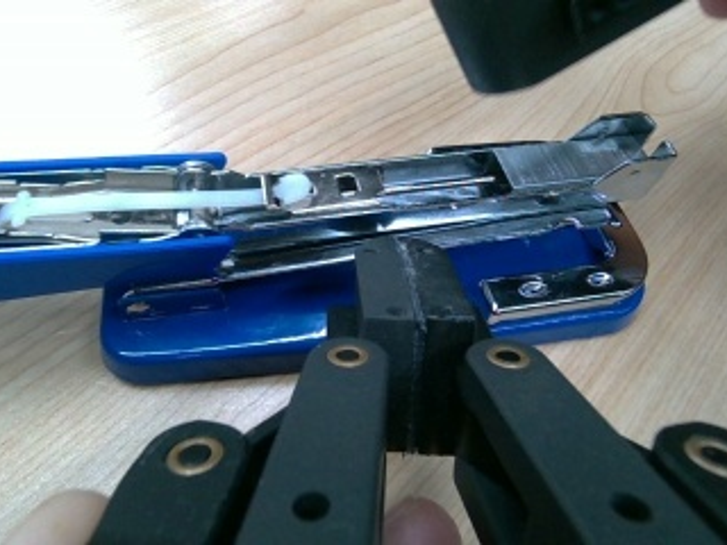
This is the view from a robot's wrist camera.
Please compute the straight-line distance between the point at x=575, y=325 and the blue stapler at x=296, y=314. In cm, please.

Best guess: 6.8 centimetres.

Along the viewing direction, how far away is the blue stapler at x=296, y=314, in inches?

About 4.4 inches.

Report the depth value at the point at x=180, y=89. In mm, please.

It's 167 millimetres away.

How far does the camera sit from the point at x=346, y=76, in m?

About 0.181 metres from the camera.

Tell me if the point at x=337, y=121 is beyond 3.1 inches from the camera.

Yes.

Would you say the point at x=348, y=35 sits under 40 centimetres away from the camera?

Yes.

